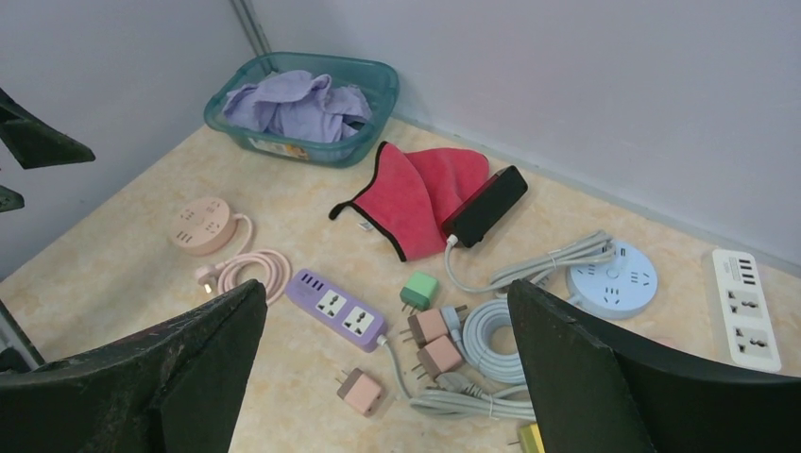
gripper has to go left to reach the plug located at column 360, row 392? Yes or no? Yes
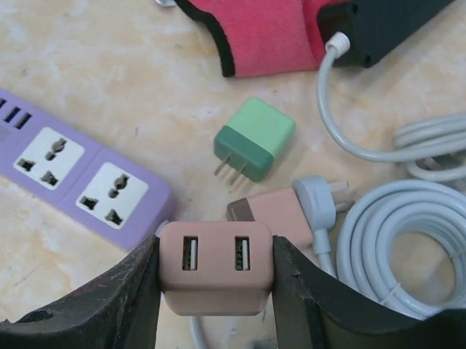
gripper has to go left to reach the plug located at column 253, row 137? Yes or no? No
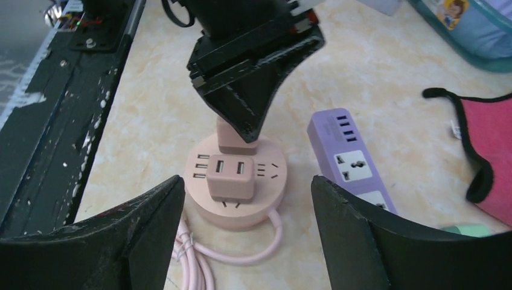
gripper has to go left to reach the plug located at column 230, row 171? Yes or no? Yes
